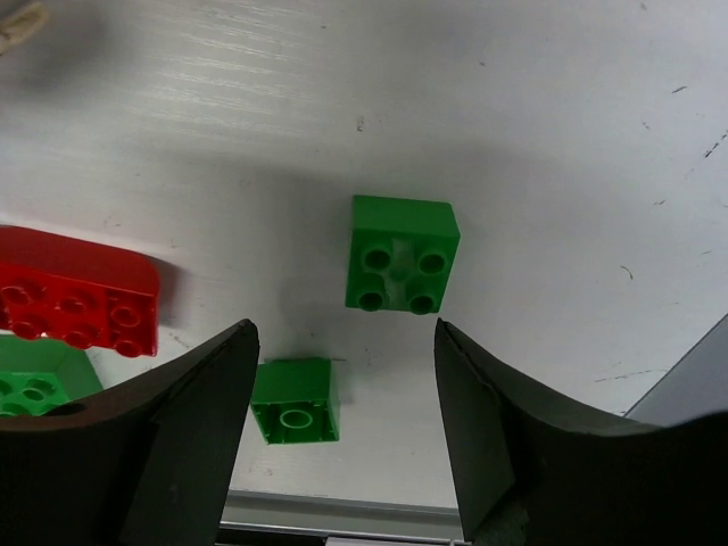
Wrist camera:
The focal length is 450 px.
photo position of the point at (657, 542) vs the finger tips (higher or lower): Lower
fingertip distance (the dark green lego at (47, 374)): 11.7 centimetres
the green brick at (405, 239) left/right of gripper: Right
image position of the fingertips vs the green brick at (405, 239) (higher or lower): Lower
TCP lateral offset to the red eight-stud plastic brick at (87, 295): 8.2 centimetres to the left
